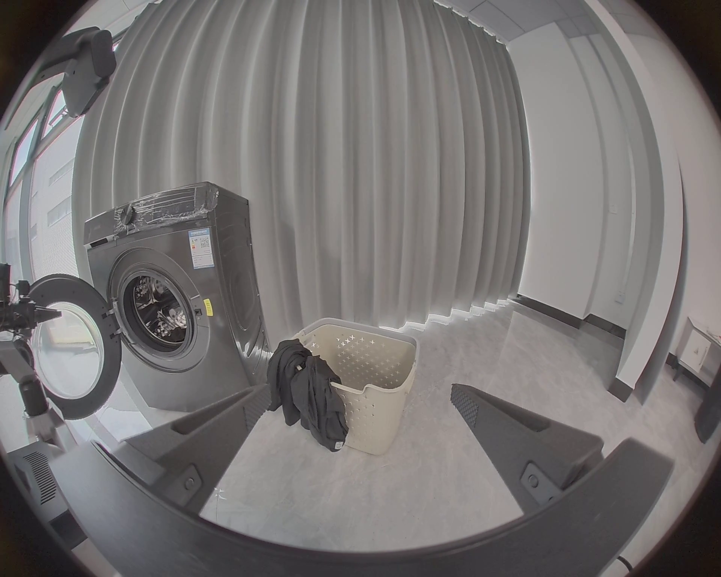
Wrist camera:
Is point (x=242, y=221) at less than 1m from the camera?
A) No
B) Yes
B
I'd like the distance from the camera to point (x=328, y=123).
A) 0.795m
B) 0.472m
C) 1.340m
A
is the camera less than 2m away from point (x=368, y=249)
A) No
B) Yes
B
